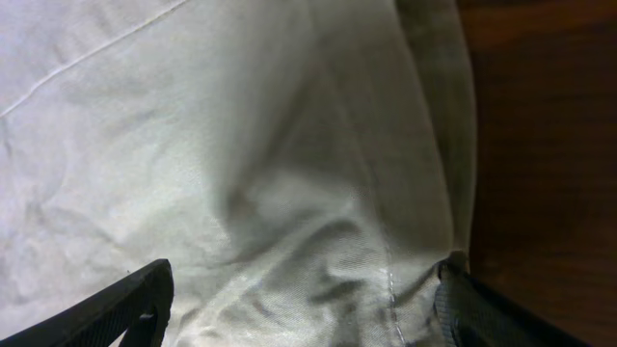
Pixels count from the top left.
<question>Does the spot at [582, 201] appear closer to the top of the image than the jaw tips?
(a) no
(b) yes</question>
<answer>(b)</answer>
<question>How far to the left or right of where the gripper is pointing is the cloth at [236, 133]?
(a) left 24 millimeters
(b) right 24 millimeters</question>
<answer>(a)</answer>
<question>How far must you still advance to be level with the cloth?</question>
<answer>31 millimeters</answer>
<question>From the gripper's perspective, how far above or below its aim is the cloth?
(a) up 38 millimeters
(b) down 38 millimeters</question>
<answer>(a)</answer>
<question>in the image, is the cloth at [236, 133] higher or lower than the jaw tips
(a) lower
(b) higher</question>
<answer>(b)</answer>
